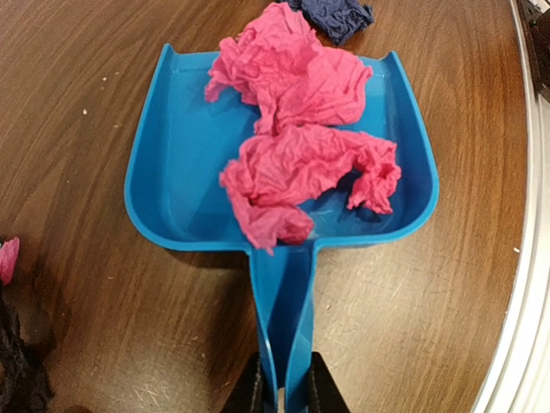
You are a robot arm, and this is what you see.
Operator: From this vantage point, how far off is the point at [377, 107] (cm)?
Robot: 12.8 centimeters.
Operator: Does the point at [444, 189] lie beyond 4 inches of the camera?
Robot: Yep.
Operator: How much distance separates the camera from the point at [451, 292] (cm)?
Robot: 13.4 centimeters.
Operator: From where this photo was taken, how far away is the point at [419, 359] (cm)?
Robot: 12.6 centimeters.
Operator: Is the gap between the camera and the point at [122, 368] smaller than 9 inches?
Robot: Yep.
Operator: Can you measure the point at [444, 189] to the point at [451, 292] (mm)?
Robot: 57 millimeters.
